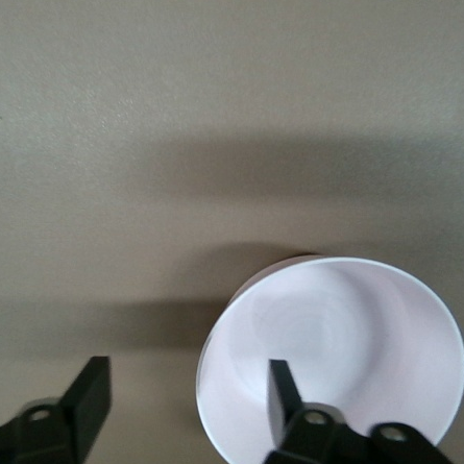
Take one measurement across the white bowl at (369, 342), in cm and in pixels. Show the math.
Real size ≈ 11.5 cm
Edges: (196, 382), (458, 333)
Size in pixels = √((458 − 196)² + (382 − 333)²) = 267 px
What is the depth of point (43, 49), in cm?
18.2
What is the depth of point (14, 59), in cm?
18.3
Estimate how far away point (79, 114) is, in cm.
18.9
